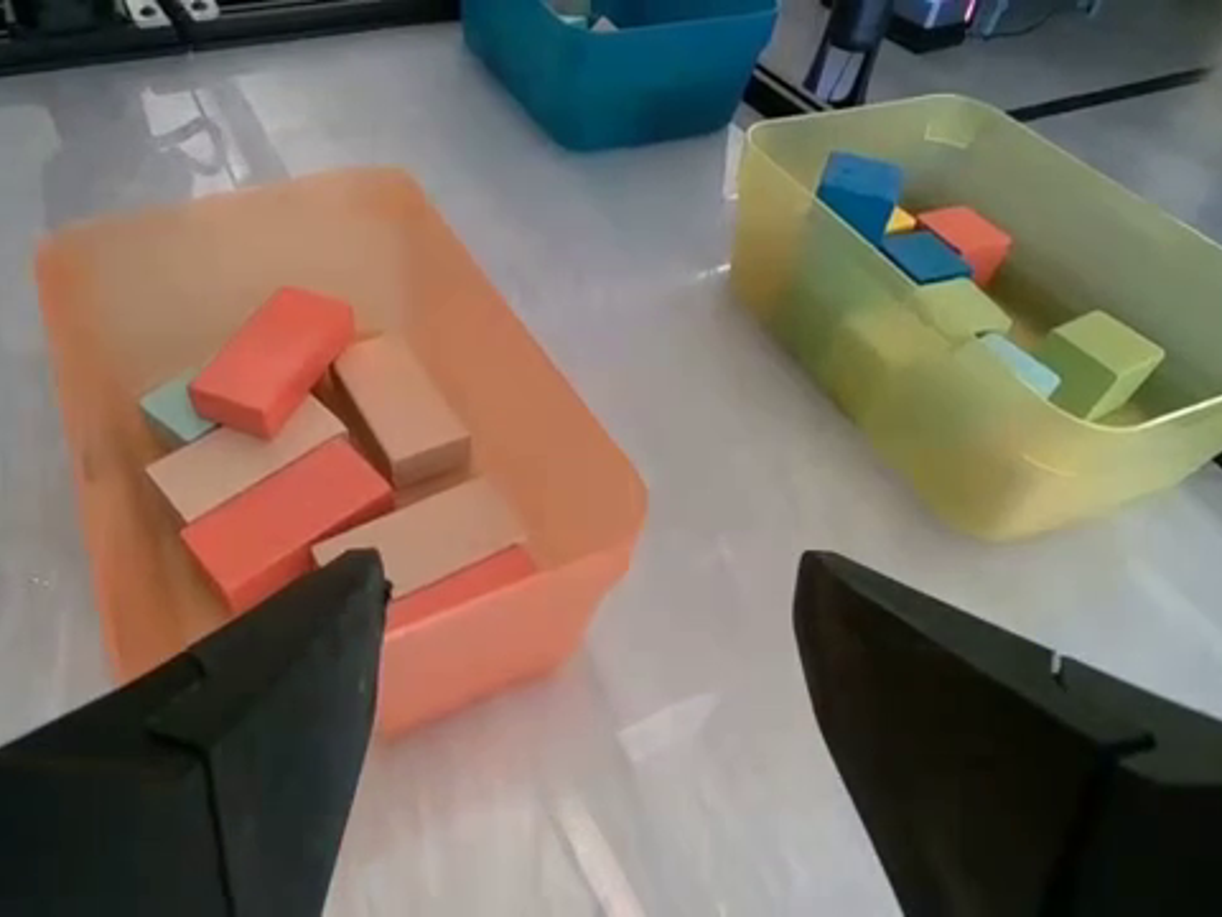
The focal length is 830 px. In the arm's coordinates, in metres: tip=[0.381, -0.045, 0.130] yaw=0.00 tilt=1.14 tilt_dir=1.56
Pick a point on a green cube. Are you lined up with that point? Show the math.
Green cube: at (1103, 360)
Where the gripper would land if lowered straight down: (534, 910)
Error right in the image ≈ 0.213 m
Error up in the image ≈ 0.176 m
Image right, in the arm's axes = (cos(yaw), sin(yaw)) = (cos(0.00), sin(0.00)) = (1.000, 0.000)
Image up, in the arm's axes = (-sin(yaw), cos(yaw)) = (0.000, 1.000)
Move = error right · image right + error up · image up = 0.213 · (1.000, 0.000) + 0.176 · (0.000, 1.000) = (0.213, 0.176) m
Goal = tip + move = (0.381, -0.045) + (0.213, 0.176) = (0.594, 0.131) m
Length of the move = √(0.213² + 0.176²) = 0.276 m
Lined up (within 0.02 m)? 0.276 ≥ 0.02, so no
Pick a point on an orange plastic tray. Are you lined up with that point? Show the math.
Orange plastic tray: at (154, 276)
Where the gripper would land if lowered straight down: (534, 910)
Error right in the image ≈ -0.128 m
Error up in the image ≈ 0.178 m
Image right, in the arm's axes = (cos(yaw), sin(yaw)) = (cos(0.00), sin(0.00)) = (1.000, 0.000)
Image up, in the arm's axes = (-sin(yaw), cos(yaw)) = (0.000, 1.000)
Move = error right · image right + error up · image up = -0.128 · (1.000, 0.000) + 0.178 · (0.000, 1.000) = (-0.128, 0.178) m
Goal = tip + move = (0.381, -0.045) + (-0.128, 0.178) = (0.253, 0.133) m
Length of the move = √((-0.128)² + 0.178²) = 0.219 m
Lined up (within 0.02 m)? 0.219 ≥ 0.02, so no
